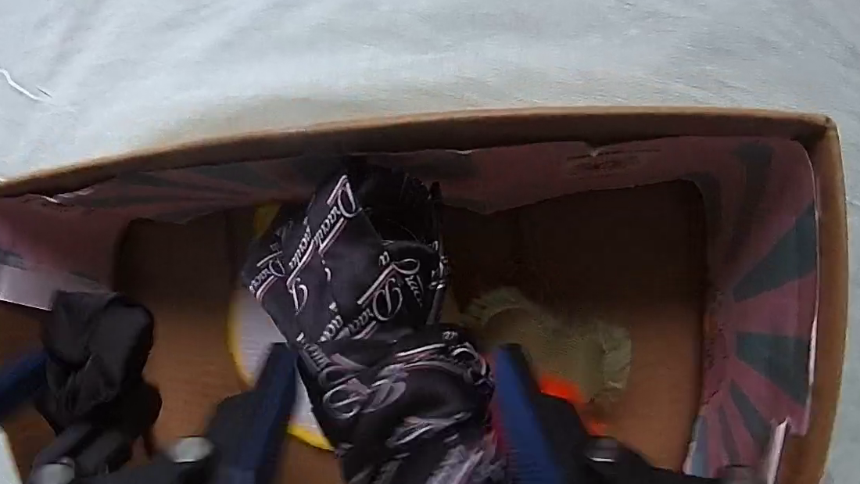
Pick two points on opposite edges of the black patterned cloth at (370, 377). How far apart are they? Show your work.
Actual size ≈ 4.2 cm
Opposite edges: (308, 396), (477, 347)
Apparent size = sqrt((477 - 308)^2 + (396 - 347)^2) = 176 px
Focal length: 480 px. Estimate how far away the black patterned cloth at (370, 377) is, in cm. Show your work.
Distance = focal length * actual size / apparent size = 480 * 4.2 / 176 = 11.5 cm
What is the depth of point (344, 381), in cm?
10.5
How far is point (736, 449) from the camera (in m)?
0.115
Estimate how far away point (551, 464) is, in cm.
7.4
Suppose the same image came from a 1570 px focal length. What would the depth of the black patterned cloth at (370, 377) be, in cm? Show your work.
Distance = focal length * actual size / apparent size = 1570 * 4.2 / 176 = 37.5 cm
